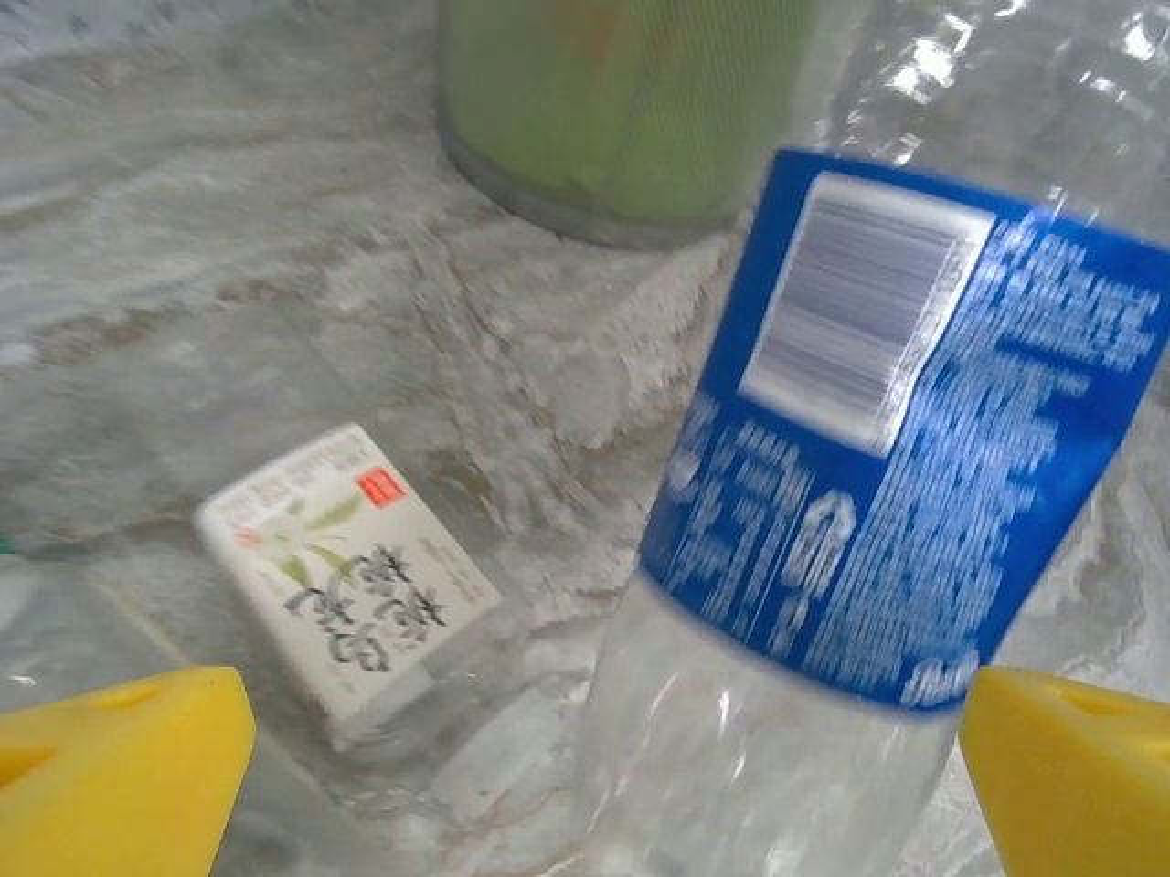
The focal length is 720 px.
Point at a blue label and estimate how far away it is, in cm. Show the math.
Position in the image: (936, 351)
Edge pixels: (817, 680), (990, 194)
Apparent span = √((990 - 817)² + (680 - 194)²) = 516 px
Actual span ≈ 7.5 cm
Depth = focal length · actual span / apparent span = 720 · 7.5 / 516 = 10.5 cm
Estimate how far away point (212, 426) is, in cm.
28.9
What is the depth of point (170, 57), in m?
0.419
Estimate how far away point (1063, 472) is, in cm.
10.3
